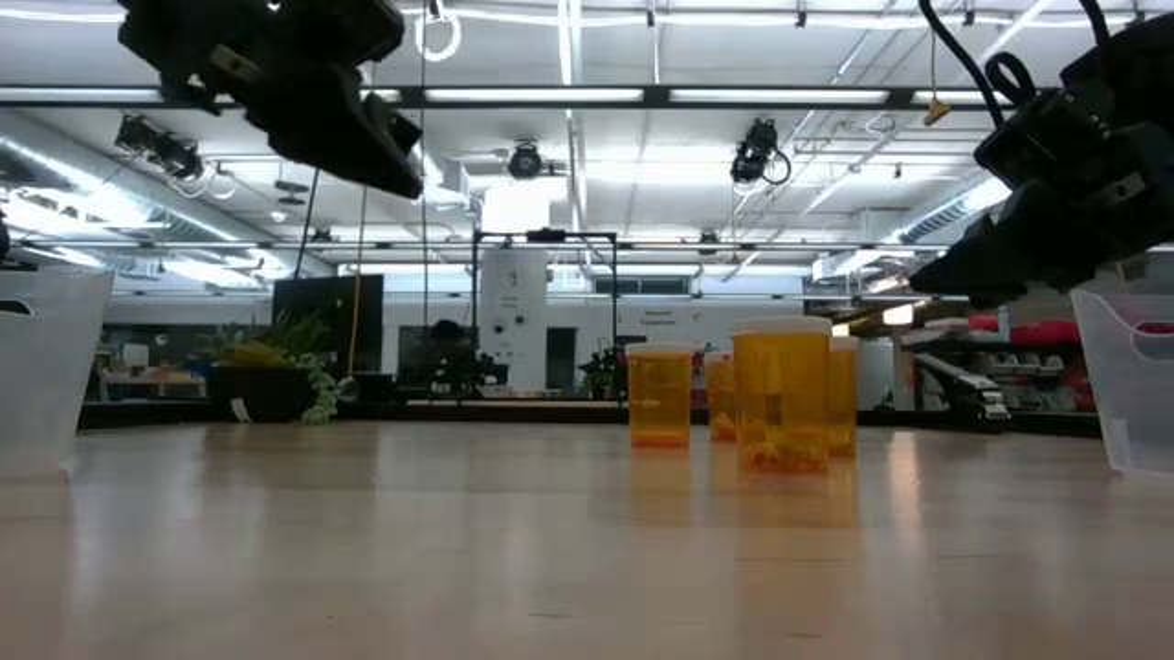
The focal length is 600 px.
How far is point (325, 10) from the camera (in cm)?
34.1
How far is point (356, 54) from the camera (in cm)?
37.9
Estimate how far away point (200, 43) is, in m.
0.275
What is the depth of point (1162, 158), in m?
0.289
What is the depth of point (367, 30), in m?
0.367
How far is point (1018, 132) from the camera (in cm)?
37.2
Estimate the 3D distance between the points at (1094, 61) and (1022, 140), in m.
0.073
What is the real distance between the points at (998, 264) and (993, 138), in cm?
11.1
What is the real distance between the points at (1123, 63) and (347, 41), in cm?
47.8
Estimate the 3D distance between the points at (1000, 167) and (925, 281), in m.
0.112
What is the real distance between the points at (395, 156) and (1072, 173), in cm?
40.0
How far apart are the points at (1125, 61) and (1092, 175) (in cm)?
8.2
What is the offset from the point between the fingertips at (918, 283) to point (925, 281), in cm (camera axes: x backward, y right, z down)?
1.1, -0.2, 0.0
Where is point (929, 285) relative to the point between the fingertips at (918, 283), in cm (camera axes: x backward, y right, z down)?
1.2, 0.0, 0.2
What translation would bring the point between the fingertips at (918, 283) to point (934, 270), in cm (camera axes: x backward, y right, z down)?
1.3, 0.3, -0.7
